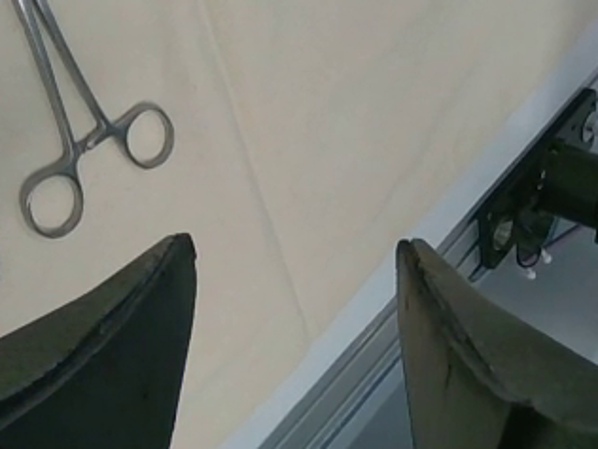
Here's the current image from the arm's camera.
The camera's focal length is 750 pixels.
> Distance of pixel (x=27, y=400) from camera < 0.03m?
no
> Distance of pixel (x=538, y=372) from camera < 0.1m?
yes
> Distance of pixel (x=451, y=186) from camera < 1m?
yes
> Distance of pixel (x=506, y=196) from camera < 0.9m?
yes
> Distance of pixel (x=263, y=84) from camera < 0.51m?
yes
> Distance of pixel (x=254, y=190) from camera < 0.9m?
yes
